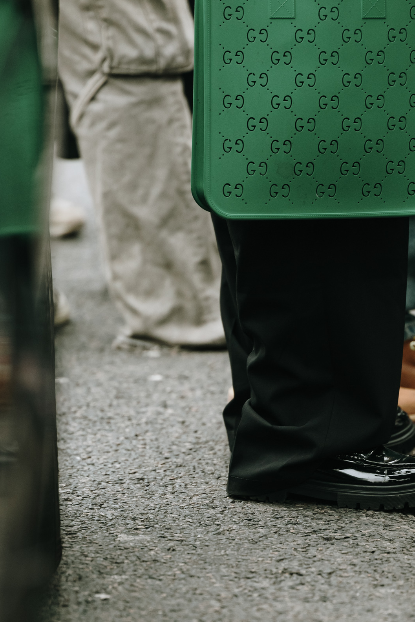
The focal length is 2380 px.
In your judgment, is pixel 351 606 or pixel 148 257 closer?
pixel 351 606

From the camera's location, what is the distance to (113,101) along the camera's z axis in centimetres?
695

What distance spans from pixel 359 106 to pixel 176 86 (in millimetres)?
2957

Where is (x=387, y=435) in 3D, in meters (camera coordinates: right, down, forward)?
(0.34, 0.24, 4.50)

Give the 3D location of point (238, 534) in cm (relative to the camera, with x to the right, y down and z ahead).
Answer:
(5, 39, 413)

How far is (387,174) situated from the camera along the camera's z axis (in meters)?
4.19

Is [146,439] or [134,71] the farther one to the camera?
[134,71]

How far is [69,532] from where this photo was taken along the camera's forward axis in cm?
421

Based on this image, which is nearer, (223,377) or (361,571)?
(361,571)

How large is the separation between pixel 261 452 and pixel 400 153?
654mm

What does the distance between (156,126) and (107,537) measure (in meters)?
2.97

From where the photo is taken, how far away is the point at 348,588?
366cm

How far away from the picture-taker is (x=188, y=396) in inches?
239

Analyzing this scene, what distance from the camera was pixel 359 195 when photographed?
417 centimetres

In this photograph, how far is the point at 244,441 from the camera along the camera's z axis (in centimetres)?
451

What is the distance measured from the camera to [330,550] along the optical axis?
3976 millimetres

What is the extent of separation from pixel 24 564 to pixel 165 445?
3044mm

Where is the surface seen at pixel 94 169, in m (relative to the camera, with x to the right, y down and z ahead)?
(-0.34, -0.42, 7.10)

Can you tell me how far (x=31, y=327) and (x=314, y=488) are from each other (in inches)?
84.1

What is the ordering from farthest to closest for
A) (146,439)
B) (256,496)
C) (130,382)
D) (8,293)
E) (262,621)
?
(130,382) → (146,439) → (256,496) → (262,621) → (8,293)

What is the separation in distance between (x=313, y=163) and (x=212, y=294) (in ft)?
9.77

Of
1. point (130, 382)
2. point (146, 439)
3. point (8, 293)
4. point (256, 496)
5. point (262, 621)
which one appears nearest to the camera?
point (8, 293)

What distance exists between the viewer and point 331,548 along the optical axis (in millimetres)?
3994
